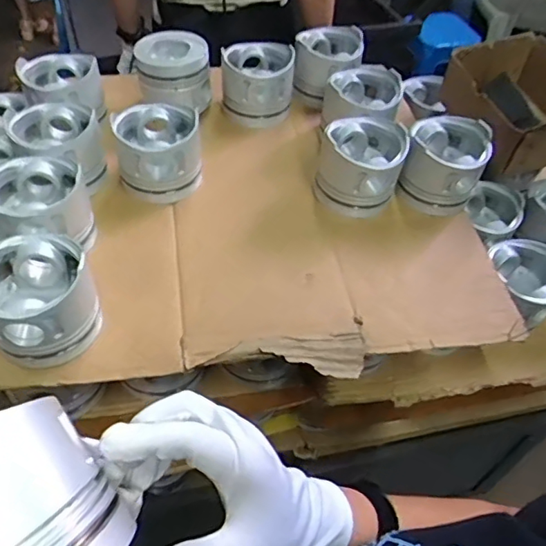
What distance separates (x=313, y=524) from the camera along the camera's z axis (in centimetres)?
33.7

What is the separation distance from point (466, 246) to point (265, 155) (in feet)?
0.987

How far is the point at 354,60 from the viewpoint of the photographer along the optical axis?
0.792m

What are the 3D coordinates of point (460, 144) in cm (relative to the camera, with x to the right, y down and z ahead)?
(24.8, -17.0, 72.1)

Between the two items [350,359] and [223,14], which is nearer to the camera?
[350,359]

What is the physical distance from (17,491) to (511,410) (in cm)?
80.5

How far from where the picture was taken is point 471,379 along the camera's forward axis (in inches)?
26.71

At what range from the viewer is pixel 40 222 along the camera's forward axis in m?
0.570

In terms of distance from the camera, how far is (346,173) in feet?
2.140

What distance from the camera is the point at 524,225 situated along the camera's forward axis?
755 mm

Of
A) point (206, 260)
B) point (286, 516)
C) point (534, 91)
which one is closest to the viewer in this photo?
point (286, 516)

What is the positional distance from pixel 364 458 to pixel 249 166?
1.564 ft

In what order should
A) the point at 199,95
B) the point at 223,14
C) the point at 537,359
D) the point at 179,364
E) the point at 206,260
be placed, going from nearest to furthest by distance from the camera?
the point at 179,364 → the point at 206,260 → the point at 537,359 → the point at 199,95 → the point at 223,14

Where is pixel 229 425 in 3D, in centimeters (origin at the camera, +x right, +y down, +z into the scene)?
(-2.6, 9.0, 32.4)

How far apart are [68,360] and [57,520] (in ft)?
0.971

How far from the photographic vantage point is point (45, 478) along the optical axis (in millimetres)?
268

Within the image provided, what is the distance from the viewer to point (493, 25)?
7.946ft

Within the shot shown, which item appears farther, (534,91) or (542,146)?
(534,91)

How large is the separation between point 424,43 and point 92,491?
2.175 metres

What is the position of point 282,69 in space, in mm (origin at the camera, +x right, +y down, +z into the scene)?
(13, -290, 776)

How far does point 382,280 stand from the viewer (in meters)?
0.640

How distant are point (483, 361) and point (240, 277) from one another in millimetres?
331
